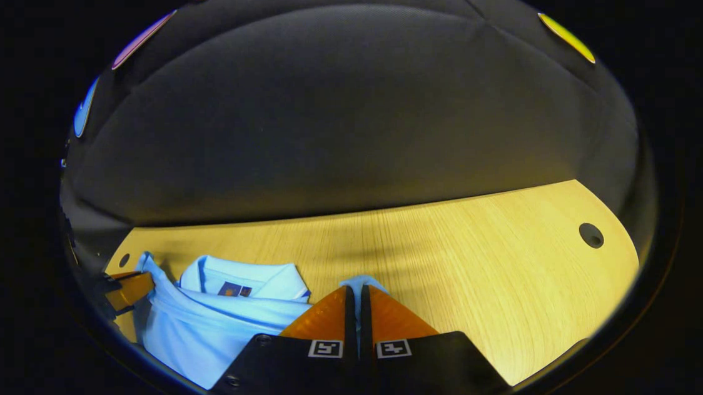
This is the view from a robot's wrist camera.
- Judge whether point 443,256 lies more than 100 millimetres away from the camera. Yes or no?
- yes
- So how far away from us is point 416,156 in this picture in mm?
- approx. 177 millimetres
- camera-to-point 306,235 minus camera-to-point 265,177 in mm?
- approx. 39 millimetres
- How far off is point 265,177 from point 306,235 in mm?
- approx. 89 millimetres
